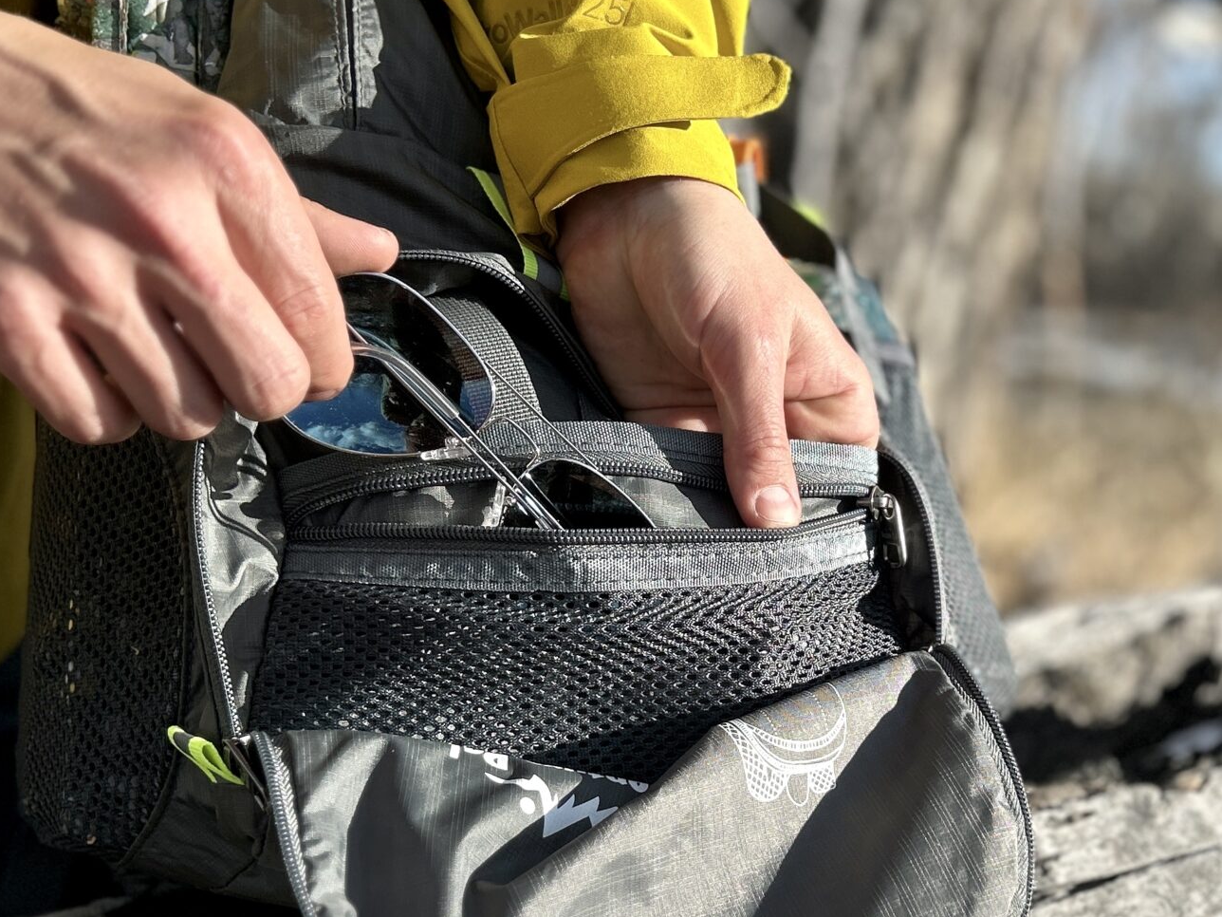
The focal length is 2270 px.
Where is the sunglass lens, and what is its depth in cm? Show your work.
Location: (369, 418)
Edge pixels: (294, 411), (437, 425)
Apparent size = √((437 − 294)² + (425 − 411)²) = 144 px
Physical size ≈ 4.3 cm
Depth = focal length × physical size ÷ apparent size = 2270 × 4.3 ÷ 144 = 67.8 cm
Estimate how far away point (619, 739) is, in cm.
67.1
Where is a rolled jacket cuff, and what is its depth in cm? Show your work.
Location: (621, 126)
Edge pixels: (498, 158), (789, 78)
Apparent size = √((789 − 498)² + (158 − 78)²) = 302 px
Physical size ≈ 9.7 cm
Depth = focal length × physical size ÷ apparent size = 2270 × 9.7 ÷ 302 = 72.9 cm
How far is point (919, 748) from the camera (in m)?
0.69
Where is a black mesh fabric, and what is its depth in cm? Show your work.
Location: (561, 664)
Edge pixels: (255, 687), (897, 648)
Apparent size = √((897 − 255)² + (687 − 648)²) = 643 px
Physical size ≈ 18.7 cm
Depth = focal length × physical size ÷ apparent size = 2270 × 18.7 ÷ 643 = 66.0 cm
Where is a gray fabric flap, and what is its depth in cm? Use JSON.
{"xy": [656, 908], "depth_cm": 63.7}
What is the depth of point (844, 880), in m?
0.66
